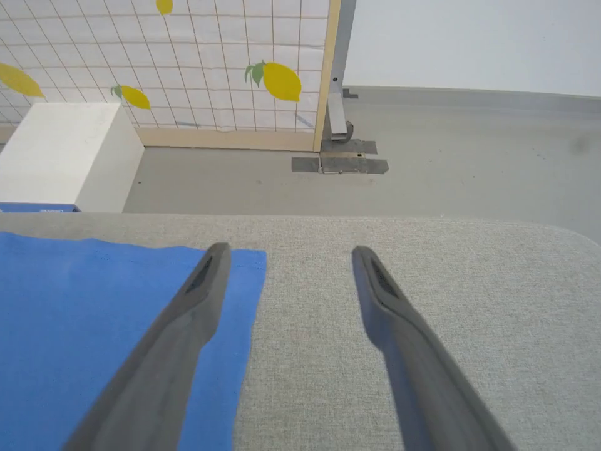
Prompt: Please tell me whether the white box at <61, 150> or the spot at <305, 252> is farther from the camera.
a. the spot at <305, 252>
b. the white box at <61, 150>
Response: b

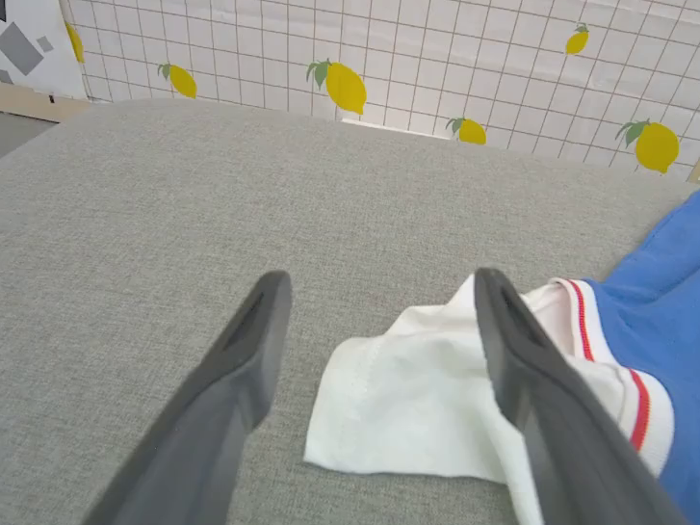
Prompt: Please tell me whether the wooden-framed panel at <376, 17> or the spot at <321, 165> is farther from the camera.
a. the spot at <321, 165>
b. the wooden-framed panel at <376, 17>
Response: b

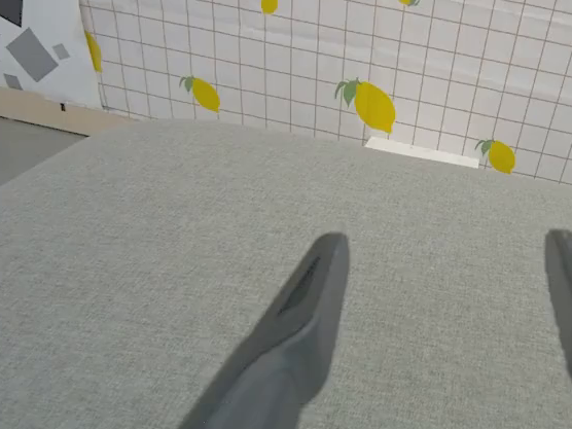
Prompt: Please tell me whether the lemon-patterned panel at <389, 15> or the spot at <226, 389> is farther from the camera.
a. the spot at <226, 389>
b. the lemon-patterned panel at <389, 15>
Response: b

